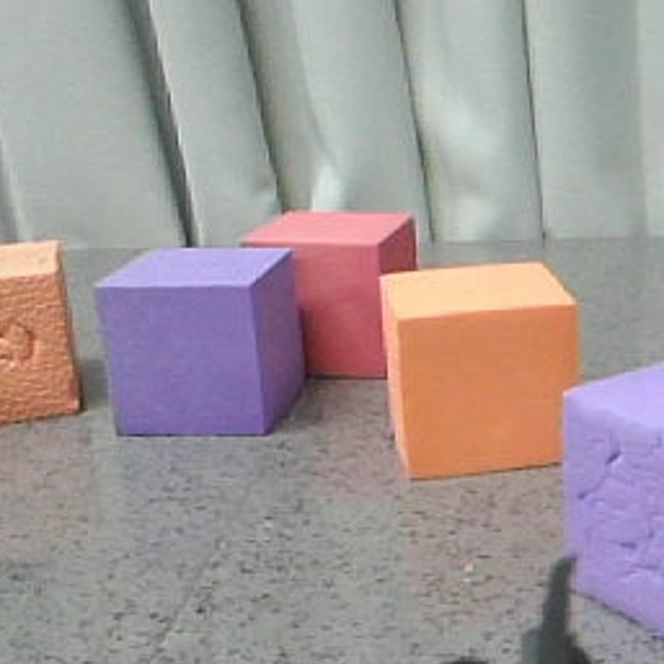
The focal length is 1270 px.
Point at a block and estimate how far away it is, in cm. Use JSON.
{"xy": [481, 337], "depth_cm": 42.4}
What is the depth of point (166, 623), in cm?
35.2
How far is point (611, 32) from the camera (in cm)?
73.9
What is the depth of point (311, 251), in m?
0.525
